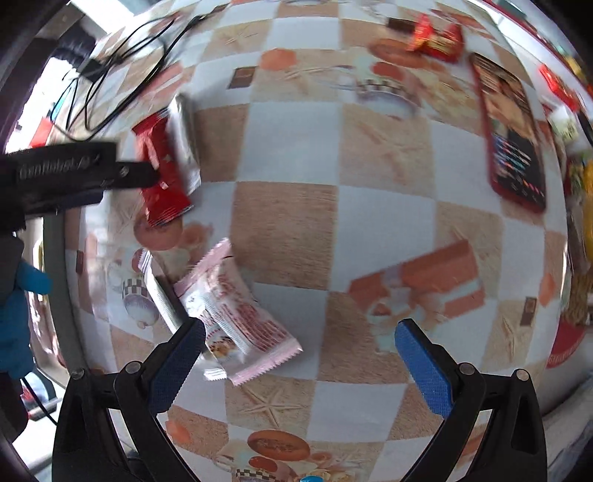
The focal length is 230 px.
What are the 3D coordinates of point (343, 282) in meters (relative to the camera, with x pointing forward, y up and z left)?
(0.172, -0.023, -0.036)

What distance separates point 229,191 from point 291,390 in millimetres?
183

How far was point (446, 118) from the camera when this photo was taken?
155mm

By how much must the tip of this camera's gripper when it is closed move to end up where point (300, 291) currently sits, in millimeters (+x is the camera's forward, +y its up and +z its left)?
(47, 6, -2)

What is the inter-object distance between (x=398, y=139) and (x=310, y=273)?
5.34 inches

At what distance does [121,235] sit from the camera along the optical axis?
198 millimetres

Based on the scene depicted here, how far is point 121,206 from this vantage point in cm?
19.7

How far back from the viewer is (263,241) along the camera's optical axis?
0.588ft

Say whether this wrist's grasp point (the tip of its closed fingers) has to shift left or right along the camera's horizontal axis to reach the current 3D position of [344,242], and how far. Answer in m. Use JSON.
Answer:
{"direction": "right", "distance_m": 0.035}

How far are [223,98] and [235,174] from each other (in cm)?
9.0

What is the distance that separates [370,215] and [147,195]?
0.199 m

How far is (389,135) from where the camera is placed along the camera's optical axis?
0.165 m

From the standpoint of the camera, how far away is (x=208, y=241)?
0.607ft

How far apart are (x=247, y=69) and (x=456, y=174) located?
22.9 cm

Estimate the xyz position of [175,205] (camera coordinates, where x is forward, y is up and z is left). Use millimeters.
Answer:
(182, 41, 110)

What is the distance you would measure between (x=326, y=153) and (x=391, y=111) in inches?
2.98

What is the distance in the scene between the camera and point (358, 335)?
0.171m

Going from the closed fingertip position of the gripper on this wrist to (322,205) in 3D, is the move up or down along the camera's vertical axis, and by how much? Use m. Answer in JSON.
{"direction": "up", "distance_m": 0.072}

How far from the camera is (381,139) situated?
166 millimetres

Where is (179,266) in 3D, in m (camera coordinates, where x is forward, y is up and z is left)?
(0.189, -0.013, 0.106)

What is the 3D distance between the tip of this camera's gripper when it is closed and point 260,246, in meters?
0.071

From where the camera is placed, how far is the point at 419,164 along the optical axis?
160 millimetres
